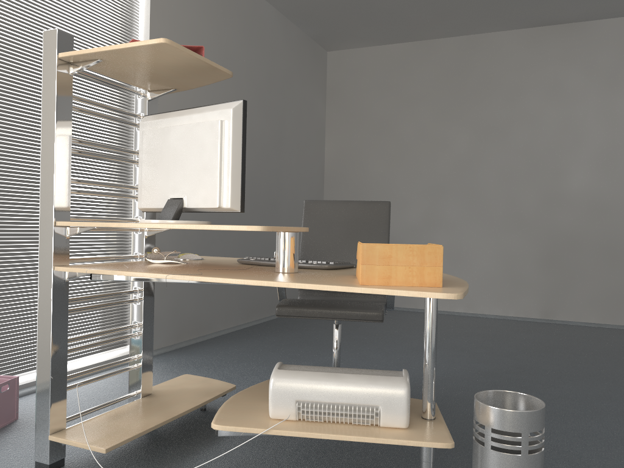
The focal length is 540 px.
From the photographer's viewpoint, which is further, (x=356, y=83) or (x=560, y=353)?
(x=356, y=83)

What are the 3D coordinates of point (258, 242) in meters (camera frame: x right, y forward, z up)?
(-0.49, 5.00, -0.08)

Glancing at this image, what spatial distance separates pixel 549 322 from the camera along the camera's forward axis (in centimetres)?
542

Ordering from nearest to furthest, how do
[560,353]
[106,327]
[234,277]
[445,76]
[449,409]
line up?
[234,277] → [449,409] → [106,327] → [560,353] → [445,76]

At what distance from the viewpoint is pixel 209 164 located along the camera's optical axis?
1.81m

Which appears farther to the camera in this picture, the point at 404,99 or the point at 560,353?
the point at 404,99

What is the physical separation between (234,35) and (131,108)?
54.9 inches

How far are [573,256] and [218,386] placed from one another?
418 centimetres

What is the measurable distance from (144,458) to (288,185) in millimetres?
3768

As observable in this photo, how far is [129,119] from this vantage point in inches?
139

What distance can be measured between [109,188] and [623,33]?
4901 millimetres

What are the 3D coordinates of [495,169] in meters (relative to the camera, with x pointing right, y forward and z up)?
(1.92, 5.65, 0.68)

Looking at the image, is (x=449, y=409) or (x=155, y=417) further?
(x=449, y=409)

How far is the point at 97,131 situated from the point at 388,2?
304cm

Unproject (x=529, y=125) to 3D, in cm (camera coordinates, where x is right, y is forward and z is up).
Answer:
(222, 552, 111)

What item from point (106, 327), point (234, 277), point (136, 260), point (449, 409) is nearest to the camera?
point (234, 277)

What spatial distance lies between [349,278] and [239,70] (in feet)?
11.1

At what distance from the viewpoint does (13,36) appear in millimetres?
2754

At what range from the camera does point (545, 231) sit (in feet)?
17.9

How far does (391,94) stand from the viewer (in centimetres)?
610

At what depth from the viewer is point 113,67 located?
198 centimetres

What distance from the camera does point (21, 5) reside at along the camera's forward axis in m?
2.78

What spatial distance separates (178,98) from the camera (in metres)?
3.87
